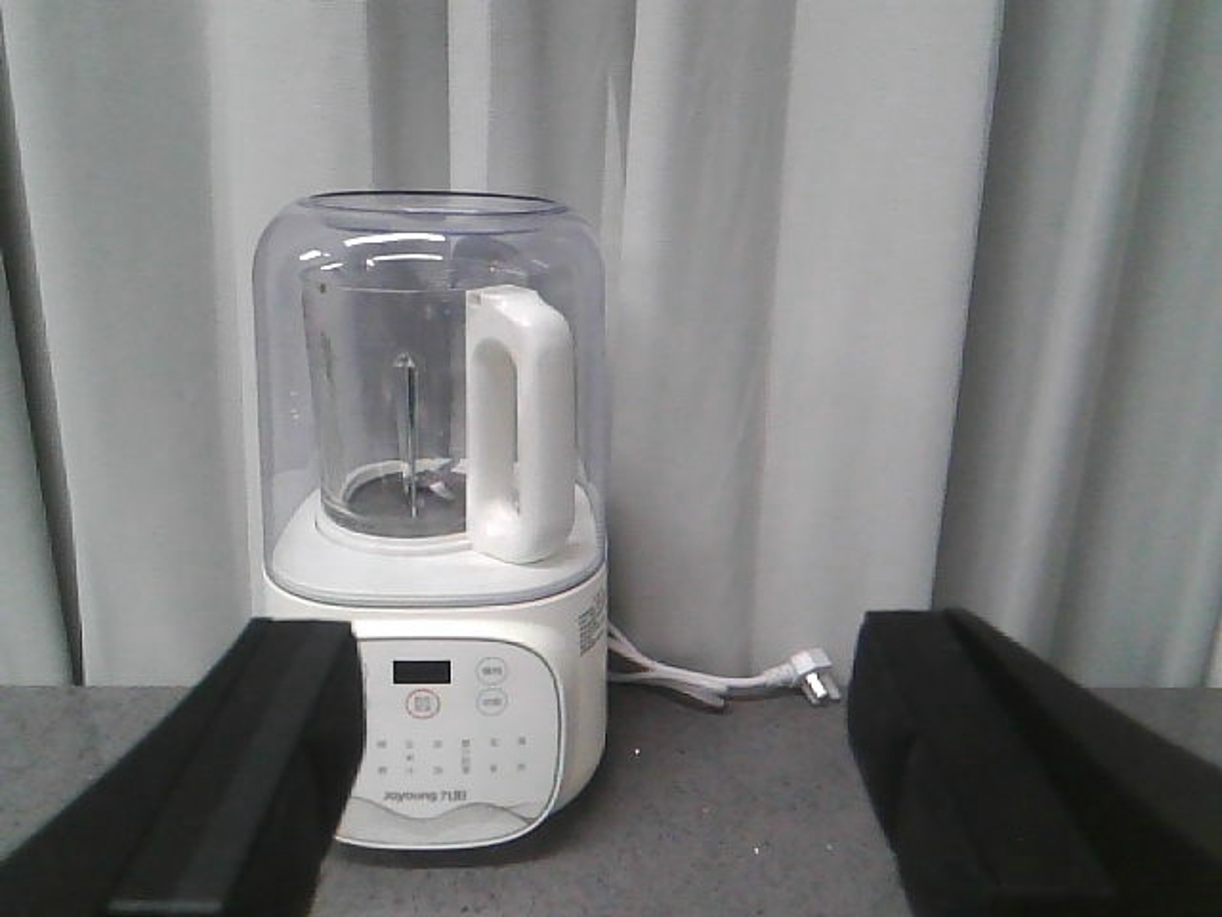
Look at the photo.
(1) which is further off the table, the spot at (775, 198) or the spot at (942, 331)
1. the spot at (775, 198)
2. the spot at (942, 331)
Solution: 1
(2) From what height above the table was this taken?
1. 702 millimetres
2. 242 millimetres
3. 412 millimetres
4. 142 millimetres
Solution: 3
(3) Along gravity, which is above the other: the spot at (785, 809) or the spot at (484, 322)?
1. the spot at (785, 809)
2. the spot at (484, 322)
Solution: 2
